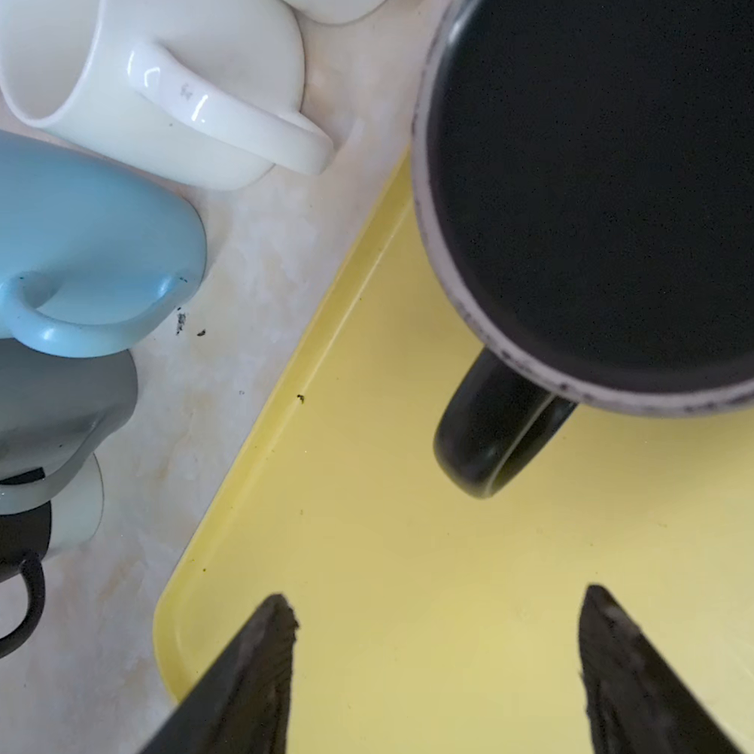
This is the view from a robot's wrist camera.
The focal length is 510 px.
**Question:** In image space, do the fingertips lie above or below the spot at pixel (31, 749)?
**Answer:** Above

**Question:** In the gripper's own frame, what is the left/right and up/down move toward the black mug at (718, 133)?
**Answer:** 39 mm to the right, then 79 mm up

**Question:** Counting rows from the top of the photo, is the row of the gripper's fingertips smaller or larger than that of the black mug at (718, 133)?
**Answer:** Larger

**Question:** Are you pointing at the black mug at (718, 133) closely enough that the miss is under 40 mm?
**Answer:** Nope

